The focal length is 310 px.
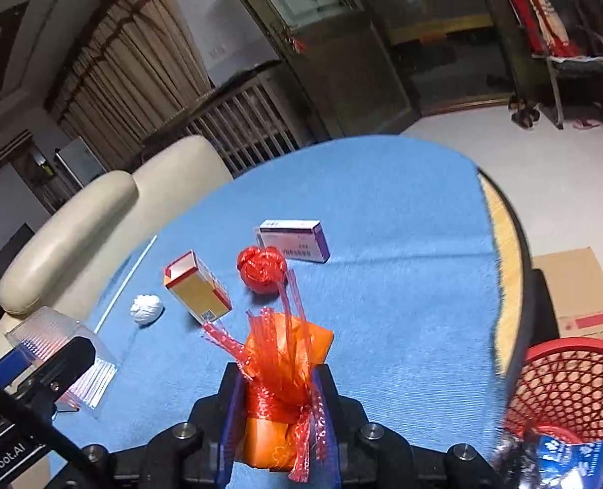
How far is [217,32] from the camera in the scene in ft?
7.515

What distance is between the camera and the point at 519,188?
3.923ft

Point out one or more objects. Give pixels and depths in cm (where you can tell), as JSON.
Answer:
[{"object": "orange bag", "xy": [284, 378], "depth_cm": 11.6}, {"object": "red basket", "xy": [591, 434]}]

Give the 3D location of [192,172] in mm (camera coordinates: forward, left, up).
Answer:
(1011, 366, 257)

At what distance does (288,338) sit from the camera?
0.127 metres

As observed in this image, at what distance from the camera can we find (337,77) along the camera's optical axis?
1839 mm

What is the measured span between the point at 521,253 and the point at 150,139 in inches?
111.30

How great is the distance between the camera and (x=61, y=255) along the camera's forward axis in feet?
2.015

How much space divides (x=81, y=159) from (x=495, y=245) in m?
4.778

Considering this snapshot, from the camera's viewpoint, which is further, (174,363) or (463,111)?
(463,111)

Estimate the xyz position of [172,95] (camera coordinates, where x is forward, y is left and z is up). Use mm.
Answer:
(2843, 1312, 1630)

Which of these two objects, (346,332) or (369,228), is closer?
(346,332)

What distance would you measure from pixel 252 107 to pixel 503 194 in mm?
2060

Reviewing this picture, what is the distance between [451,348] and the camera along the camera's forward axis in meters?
0.214

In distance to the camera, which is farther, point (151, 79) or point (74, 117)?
point (74, 117)

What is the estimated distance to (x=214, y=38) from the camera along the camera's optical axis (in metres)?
2.343

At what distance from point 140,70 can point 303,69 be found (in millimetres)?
2113

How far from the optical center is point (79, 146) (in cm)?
348.9
